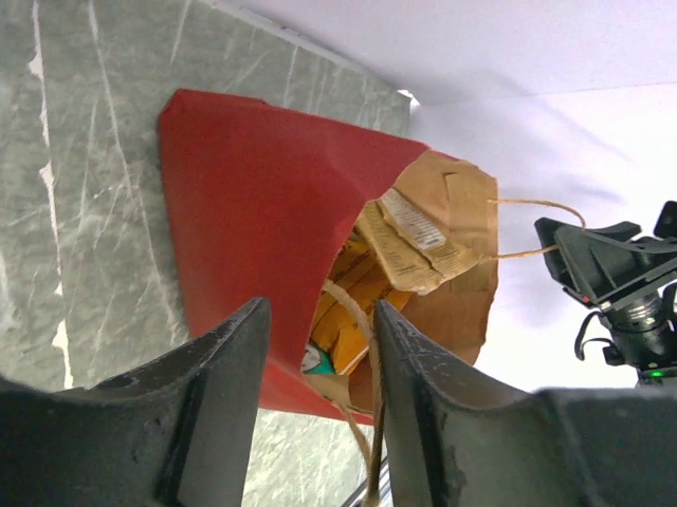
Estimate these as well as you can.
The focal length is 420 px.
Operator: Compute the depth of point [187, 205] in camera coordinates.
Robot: about 0.305 metres
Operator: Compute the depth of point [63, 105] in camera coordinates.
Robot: about 0.295 metres
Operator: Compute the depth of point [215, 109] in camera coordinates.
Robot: about 0.323 metres
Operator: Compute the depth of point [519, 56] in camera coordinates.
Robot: about 0.531 metres
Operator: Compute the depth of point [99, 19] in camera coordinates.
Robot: about 0.309 metres
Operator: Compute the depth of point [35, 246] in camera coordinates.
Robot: about 0.290 metres
